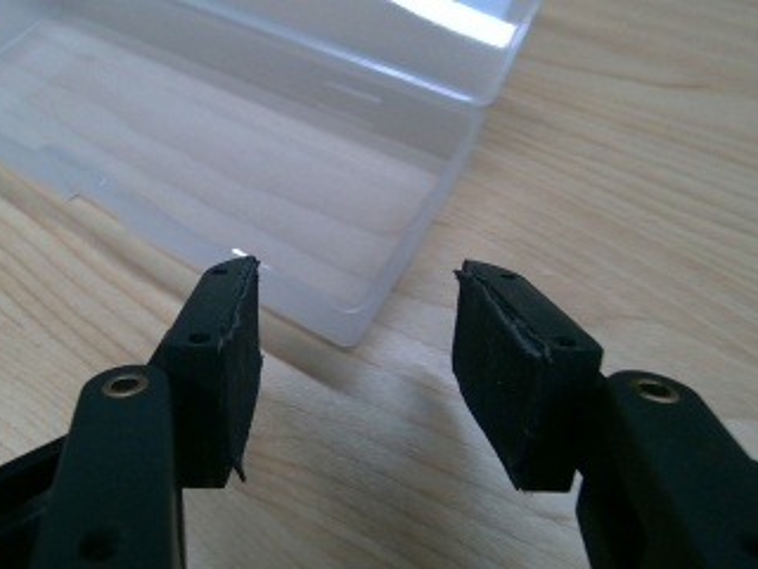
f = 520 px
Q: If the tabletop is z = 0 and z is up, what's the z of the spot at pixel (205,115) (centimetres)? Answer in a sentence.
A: It's 0.0cm up.
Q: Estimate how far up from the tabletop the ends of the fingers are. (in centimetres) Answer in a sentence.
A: The tips are 1.5cm up.
